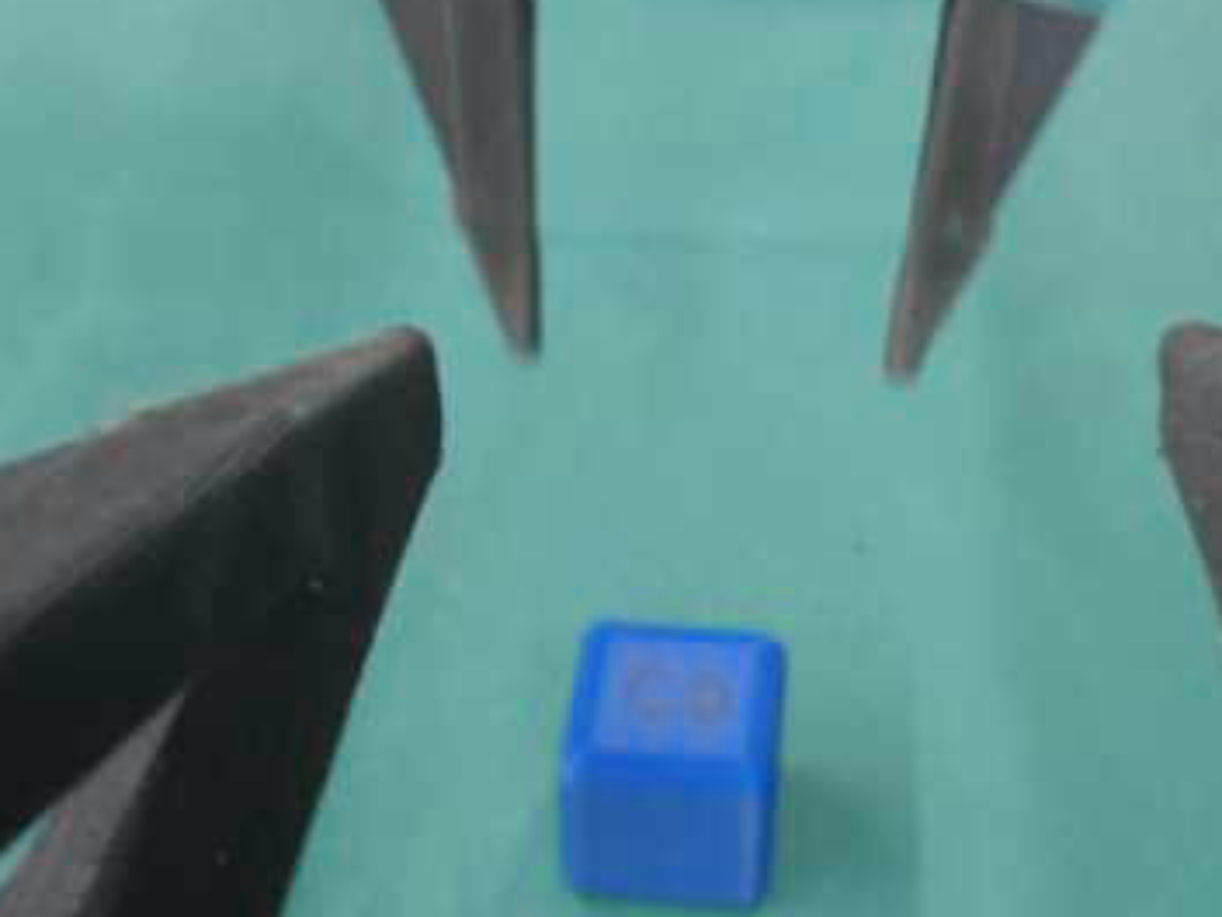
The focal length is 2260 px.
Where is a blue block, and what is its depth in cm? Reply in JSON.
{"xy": [668, 772], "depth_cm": 40.1}
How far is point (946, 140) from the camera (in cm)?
28.6
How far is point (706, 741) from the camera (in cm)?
40.3
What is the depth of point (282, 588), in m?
0.126
